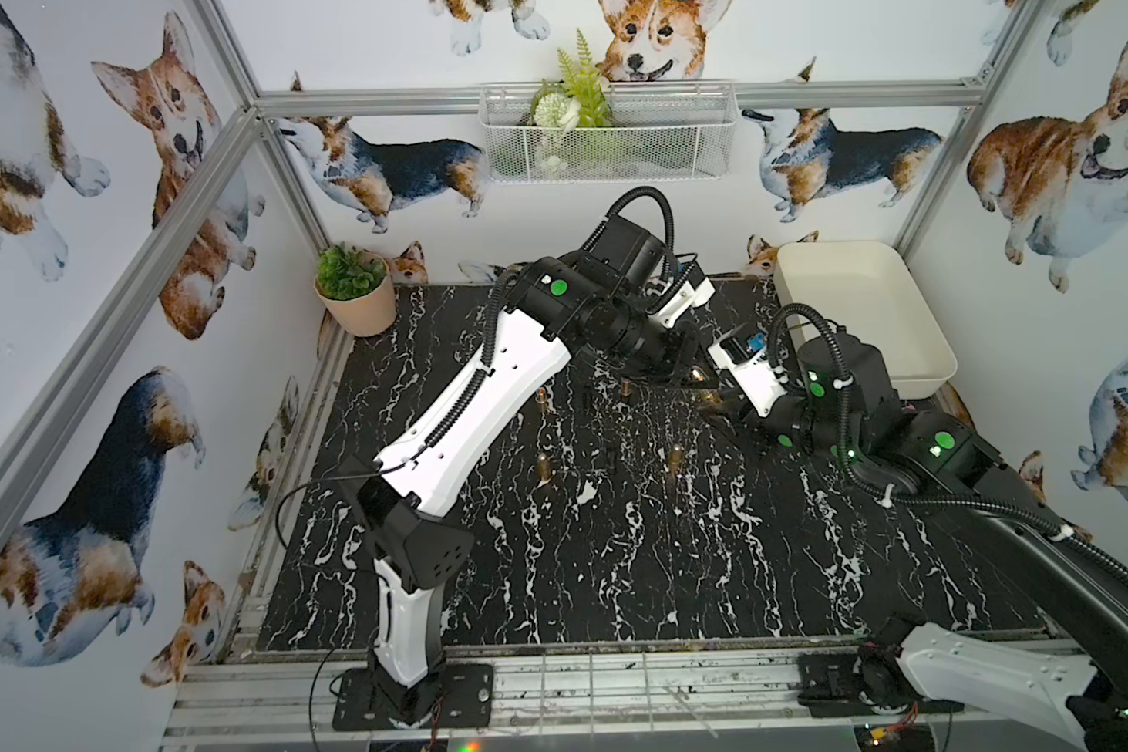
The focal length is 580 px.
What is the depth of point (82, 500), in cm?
60.4
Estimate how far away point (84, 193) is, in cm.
62.7
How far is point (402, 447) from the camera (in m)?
0.473
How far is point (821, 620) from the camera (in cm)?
81.7
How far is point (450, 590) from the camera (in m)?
0.846
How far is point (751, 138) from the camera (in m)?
1.004
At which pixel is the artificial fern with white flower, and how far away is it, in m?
(577, 98), 0.831 m
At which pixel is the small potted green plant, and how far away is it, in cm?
(356, 286), 105.2 cm
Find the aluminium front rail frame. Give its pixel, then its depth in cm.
(668, 692), 76.2 cm
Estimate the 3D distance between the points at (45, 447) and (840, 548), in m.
0.975
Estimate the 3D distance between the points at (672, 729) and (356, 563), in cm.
50.3
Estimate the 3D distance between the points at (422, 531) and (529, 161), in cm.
61.8
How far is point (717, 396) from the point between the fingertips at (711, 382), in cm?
1.9
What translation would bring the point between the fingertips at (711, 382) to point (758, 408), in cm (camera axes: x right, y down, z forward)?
3.3, 2.0, -7.9
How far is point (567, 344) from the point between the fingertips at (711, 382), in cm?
24.2
